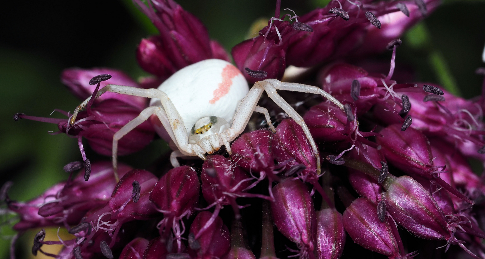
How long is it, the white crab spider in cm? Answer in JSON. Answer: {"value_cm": 1.7}
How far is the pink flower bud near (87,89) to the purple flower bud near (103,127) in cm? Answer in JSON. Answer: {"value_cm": 0.7}
